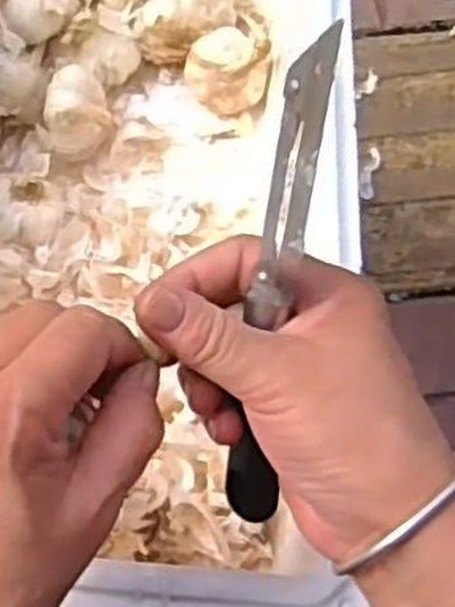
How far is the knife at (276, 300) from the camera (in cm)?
30.2
